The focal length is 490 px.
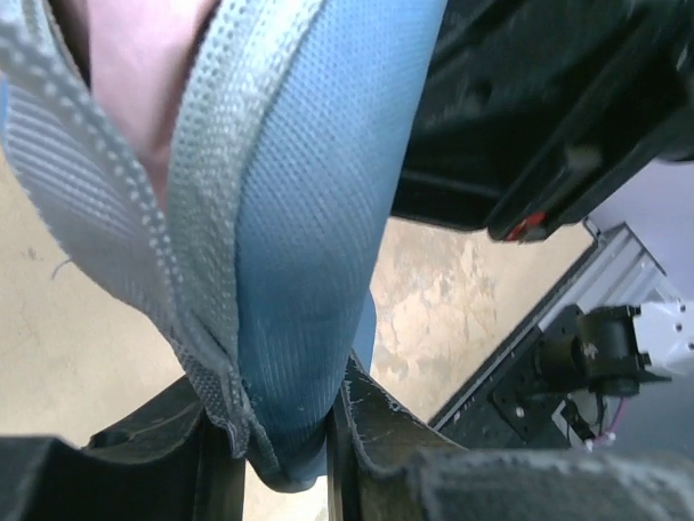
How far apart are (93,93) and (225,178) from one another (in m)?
0.022

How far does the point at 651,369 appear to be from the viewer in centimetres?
47.3

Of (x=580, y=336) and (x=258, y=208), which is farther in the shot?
(x=580, y=336)

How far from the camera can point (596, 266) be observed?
2.377 ft

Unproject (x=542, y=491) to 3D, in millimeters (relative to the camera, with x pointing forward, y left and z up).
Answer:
(32, -12, -15)

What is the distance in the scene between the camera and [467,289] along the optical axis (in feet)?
2.049

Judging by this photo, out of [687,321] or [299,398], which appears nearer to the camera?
[299,398]

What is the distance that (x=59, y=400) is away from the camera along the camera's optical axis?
406 mm

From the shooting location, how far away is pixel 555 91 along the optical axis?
0.418 ft

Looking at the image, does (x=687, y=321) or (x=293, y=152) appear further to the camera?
(x=687, y=321)

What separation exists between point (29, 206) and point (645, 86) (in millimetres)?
496

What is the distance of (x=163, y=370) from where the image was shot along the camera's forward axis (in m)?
0.448

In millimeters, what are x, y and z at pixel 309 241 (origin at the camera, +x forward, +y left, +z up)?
(73, 6, 3)

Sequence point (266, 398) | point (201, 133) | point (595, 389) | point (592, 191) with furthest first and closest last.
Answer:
point (595, 389) → point (592, 191) → point (266, 398) → point (201, 133)

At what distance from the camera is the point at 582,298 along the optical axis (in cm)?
69.1

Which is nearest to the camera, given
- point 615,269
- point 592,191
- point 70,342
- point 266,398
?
point 266,398

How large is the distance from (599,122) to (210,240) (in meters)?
0.116

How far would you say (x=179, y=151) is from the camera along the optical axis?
2.51 inches

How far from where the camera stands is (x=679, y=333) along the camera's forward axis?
0.456 meters

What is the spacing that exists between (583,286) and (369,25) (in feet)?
2.350

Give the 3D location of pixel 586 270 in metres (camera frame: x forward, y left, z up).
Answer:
(0.714, -0.335, -0.014)

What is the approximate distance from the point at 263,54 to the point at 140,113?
1.9 centimetres
